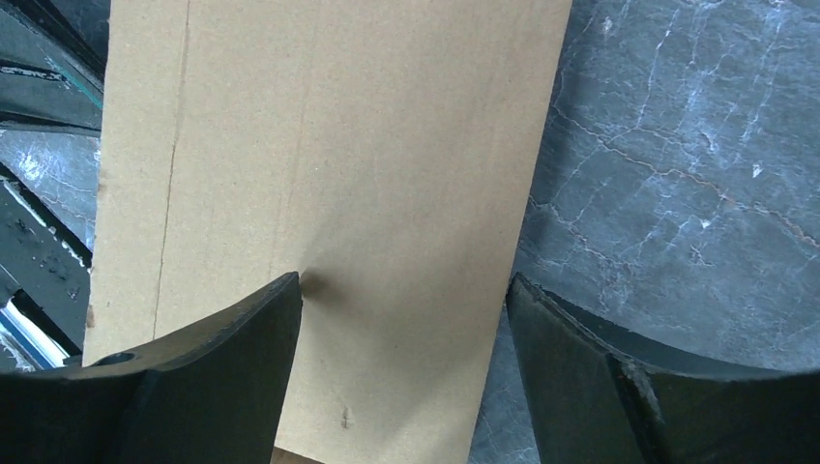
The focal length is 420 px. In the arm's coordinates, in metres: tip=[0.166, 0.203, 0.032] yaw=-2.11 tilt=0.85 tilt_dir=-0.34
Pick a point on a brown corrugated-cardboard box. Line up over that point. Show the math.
Brown corrugated-cardboard box: at (323, 126)
Going straight down, the gripper lands at: (403, 280)
Gap right in the image ≈ -0.028 m
Gap up in the image ≈ 0.054 m
Image right, in the arm's axes = (cos(yaw), sin(yaw)) = (cos(-2.11), sin(-2.11)) = (-0.513, -0.858)
Image up, in the arm's axes = (-sin(yaw), cos(yaw)) = (0.858, -0.513)
Move = gap right × image right + gap up × image up = -0.028 × (-0.513, -0.858) + 0.054 × (0.858, -0.513) = (0.061, -0.004) m
Target = tip + move = (0.166, 0.203) + (0.061, -0.004) = (0.227, 0.199) m
Length of the move = √(0.061² + (-0.004)²) = 0.061 m
Lined up before moving (within 0.02 m)? 0.061 ≥ 0.02, so no
